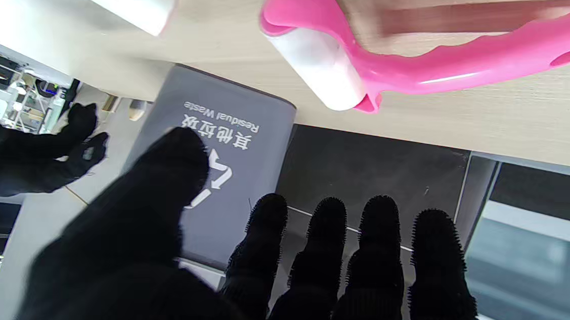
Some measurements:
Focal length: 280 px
- In terms of distance from the camera, does the spot at column 235, row 106 exceed the spot at column 331, row 249?
- Yes
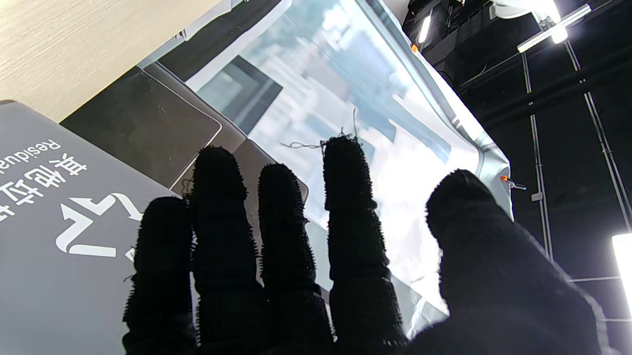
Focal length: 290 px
- In terms of distance from the camera, does the spot at column 363, row 66 exceed the spot at column 257, row 137?
- Yes
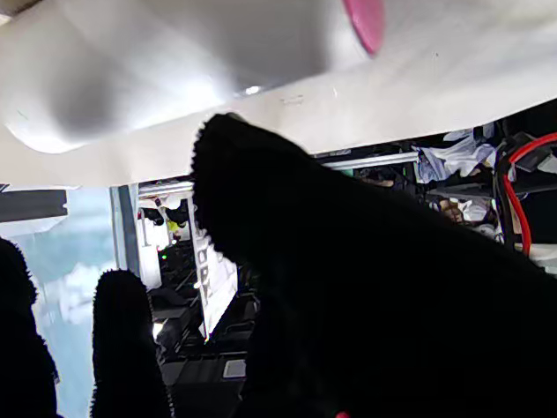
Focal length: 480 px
- In terms of distance from the camera, does the spot at column 293, row 60 exceed the spot at column 554, row 73?
- No
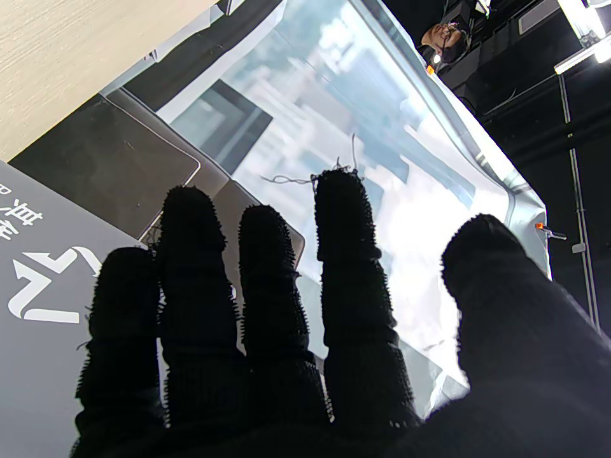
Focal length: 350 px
- In terms of distance from the camera, does the spot at column 386, row 404 exceed the spot at column 537, row 232?
- No
